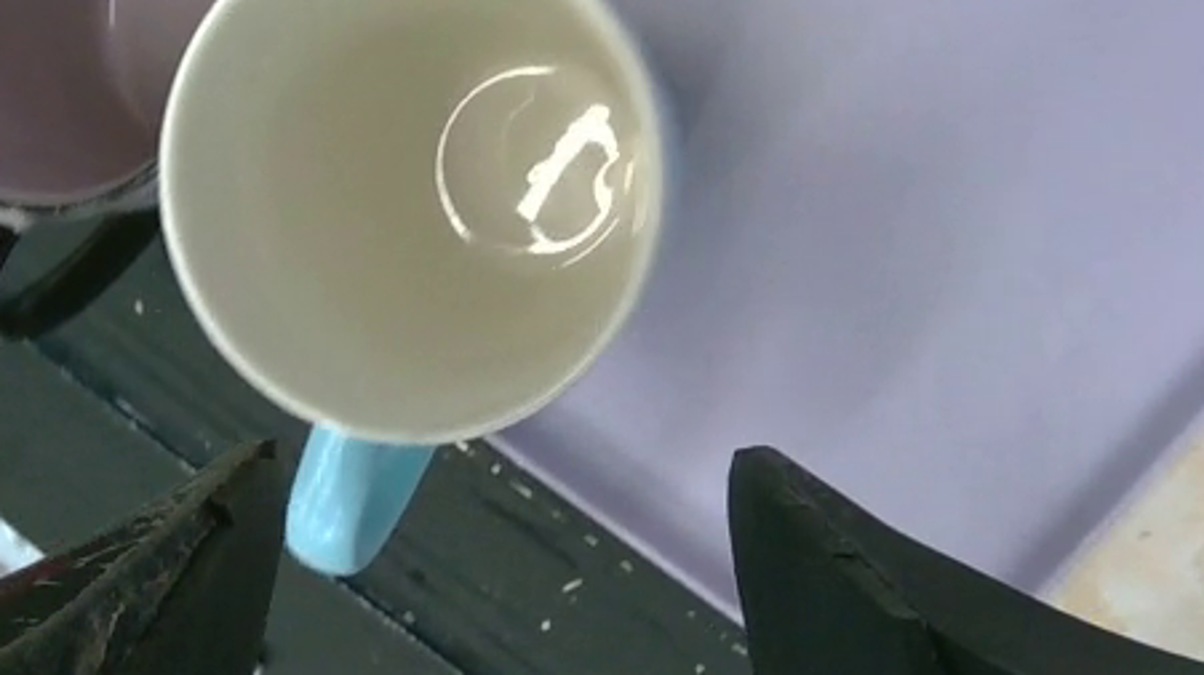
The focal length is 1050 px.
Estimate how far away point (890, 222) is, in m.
0.245
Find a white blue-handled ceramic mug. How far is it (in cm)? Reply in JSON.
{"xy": [404, 166], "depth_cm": 24.5}
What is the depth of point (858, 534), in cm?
10.6
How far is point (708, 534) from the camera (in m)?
0.266
